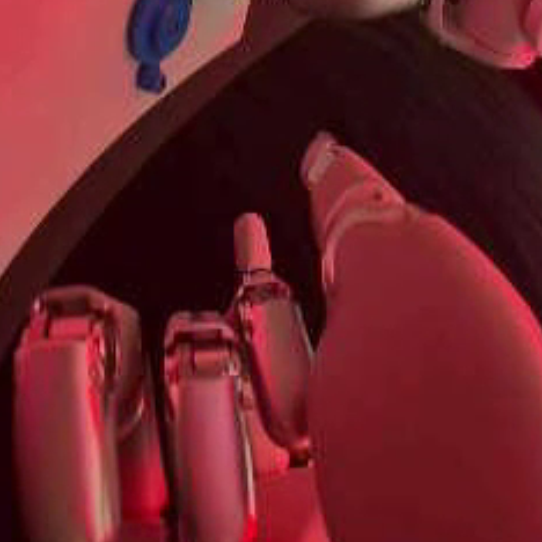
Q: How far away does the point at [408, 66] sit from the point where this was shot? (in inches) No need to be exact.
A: 45 inches
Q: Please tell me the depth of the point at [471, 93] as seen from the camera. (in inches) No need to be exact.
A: 49 inches
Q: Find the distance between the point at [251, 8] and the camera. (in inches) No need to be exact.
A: 13 inches
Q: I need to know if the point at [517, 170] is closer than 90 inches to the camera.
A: Yes
